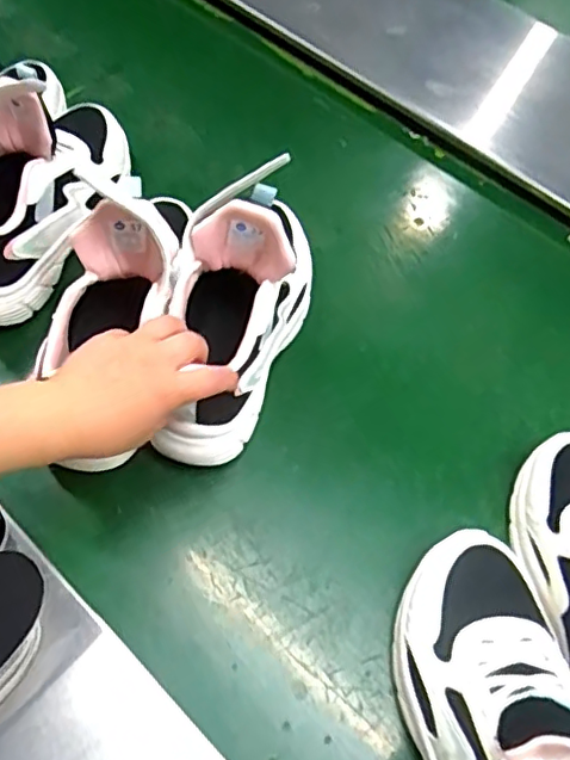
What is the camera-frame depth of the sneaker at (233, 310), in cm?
51.3
